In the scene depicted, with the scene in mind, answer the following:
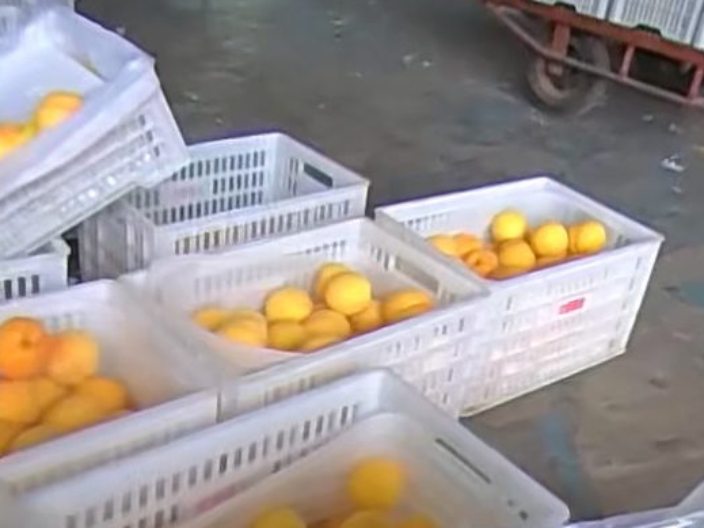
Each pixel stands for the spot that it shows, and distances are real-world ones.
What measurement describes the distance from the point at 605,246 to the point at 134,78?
2.840ft

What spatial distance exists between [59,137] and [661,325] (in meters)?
1.175

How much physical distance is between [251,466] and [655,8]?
1.998 metres

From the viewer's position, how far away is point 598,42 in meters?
2.582

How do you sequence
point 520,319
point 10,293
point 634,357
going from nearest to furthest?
point 10,293 < point 520,319 < point 634,357

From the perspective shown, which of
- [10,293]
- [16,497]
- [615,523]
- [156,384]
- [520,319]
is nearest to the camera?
[615,523]

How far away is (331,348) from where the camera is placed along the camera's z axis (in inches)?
43.00

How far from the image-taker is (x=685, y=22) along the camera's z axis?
2390mm

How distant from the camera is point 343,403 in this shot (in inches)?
40.38

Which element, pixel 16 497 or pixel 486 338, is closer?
pixel 16 497

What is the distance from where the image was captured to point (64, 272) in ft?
4.074

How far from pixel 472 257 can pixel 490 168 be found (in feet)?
4.360

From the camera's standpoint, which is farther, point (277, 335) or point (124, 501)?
point (277, 335)

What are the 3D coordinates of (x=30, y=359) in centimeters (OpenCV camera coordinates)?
(-40.7, 12.0, 109.6)

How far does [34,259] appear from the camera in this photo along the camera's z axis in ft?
4.055

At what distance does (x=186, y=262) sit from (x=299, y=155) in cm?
54.5

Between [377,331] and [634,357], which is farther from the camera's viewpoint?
[634,357]

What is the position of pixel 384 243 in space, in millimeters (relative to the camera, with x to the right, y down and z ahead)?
(55, -34, 1441)

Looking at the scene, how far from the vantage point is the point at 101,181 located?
1.332m

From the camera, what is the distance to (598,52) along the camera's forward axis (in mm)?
2587

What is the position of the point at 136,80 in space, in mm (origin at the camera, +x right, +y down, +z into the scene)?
(-322, -273, 1277)

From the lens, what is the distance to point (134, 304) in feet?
3.804

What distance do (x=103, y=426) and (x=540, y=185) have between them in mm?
1023
